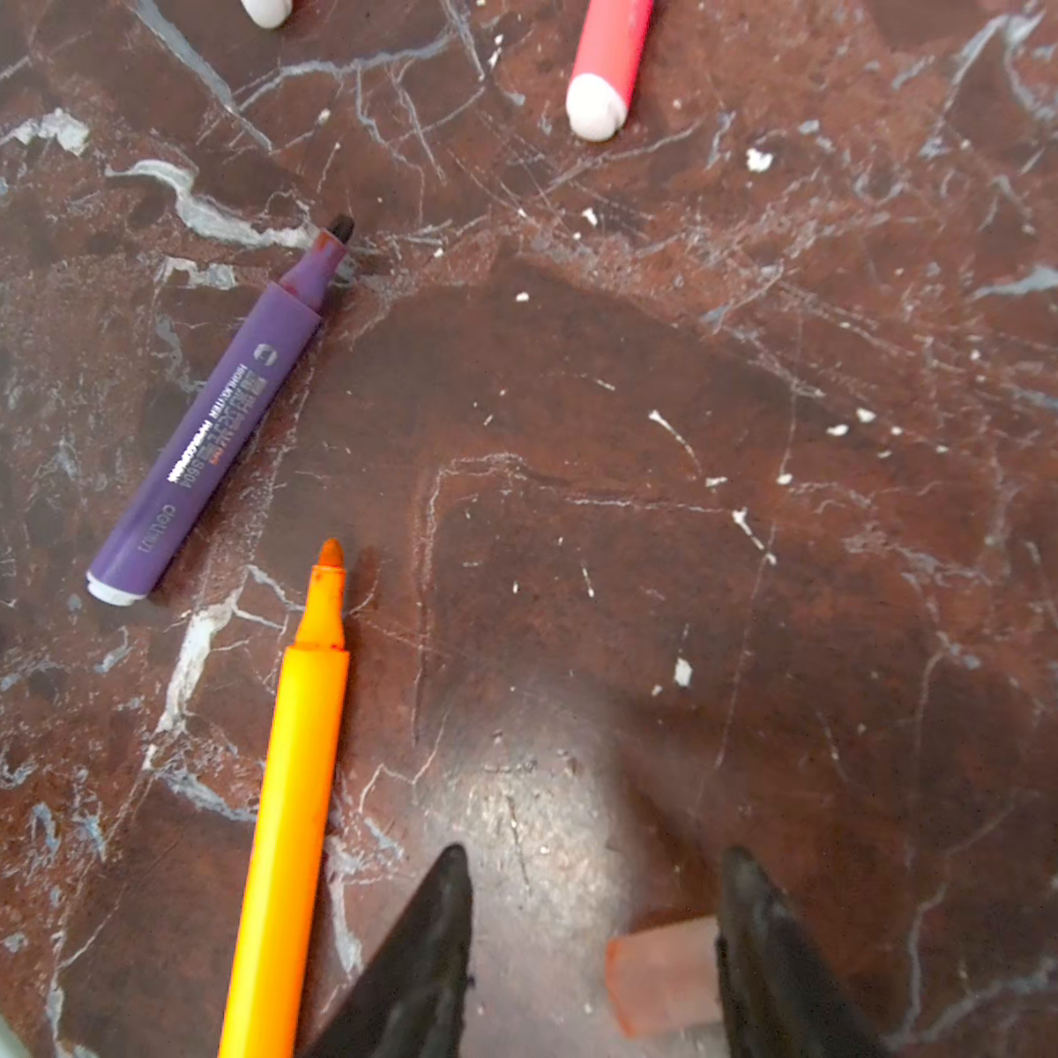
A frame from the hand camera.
The overall length of the purple pen at (223, 416) works out to 12.3 centimetres.
Between the orange pen at (270, 945) and the purple pen at (223, 416), the one closer to the camera is the orange pen.
